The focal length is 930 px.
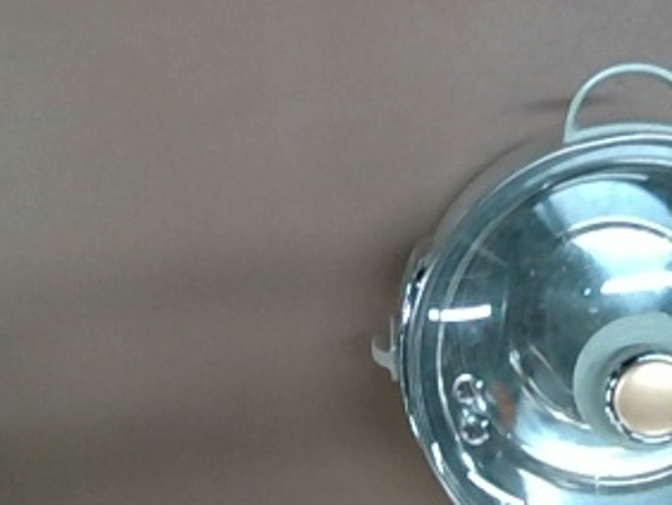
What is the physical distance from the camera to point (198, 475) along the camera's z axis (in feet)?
2.12

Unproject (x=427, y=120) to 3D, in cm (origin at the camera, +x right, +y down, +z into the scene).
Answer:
(6.0, -8.5, 59.2)

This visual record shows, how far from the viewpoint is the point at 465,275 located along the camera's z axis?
50.3 cm

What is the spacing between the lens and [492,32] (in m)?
0.58

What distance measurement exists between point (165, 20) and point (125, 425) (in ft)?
0.88

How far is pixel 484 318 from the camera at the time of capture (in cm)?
53.7

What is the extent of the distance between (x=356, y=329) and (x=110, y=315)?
0.531 feet

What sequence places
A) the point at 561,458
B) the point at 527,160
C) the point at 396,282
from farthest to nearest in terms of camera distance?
the point at 396,282 > the point at 561,458 > the point at 527,160

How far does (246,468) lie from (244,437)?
0.02 meters

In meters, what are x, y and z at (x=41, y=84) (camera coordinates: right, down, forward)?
(-0.183, -0.107, 0.631)

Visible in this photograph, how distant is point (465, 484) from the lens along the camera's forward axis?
48.4 centimetres

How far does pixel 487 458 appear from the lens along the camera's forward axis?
49.2 centimetres

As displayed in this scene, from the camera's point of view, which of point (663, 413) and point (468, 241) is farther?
point (468, 241)

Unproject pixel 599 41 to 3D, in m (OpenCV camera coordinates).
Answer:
(0.166, -0.134, 0.567)

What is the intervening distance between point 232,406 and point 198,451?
1.55 inches

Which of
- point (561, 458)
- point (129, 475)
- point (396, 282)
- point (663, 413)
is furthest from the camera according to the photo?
point (129, 475)

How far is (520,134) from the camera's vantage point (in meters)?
0.58

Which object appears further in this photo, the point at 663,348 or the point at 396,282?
the point at 396,282

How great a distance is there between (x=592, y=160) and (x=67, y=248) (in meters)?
0.36

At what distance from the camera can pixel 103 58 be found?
0.62 m

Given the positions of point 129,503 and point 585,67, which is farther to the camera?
point 129,503

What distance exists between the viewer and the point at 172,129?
0.62 m

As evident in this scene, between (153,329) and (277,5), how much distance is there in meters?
0.23
